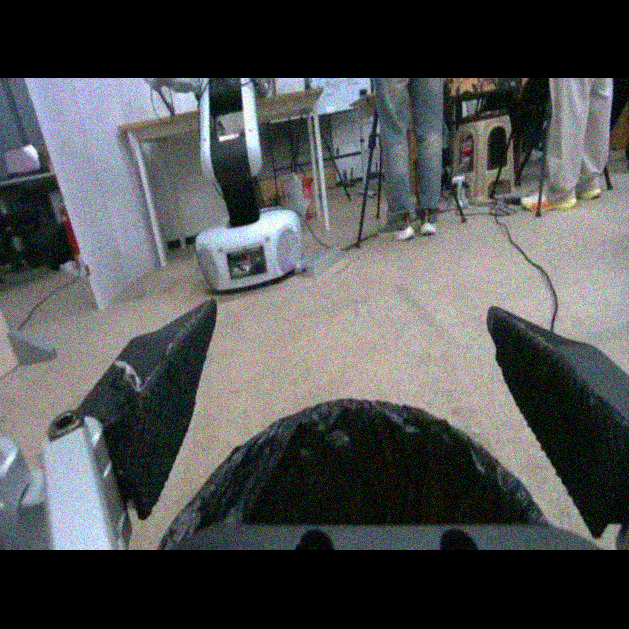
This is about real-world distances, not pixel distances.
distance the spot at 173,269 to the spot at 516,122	2.31 m
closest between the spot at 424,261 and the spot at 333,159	the spot at 424,261
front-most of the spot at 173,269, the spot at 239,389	the spot at 239,389
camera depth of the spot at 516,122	2.09 m
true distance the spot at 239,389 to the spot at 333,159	2.86 m
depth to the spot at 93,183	1.58 m
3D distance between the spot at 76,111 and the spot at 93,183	0.27 m
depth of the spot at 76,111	1.55 m
